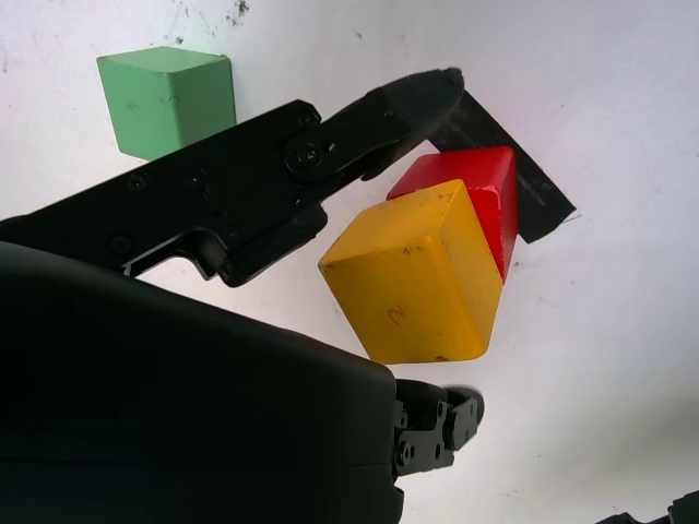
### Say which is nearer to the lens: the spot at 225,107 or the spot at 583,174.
The spot at 583,174

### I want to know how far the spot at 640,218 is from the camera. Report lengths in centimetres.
19.3 cm

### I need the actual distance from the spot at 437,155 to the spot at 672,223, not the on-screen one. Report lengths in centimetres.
10.9 cm

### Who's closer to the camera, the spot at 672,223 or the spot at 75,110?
The spot at 672,223

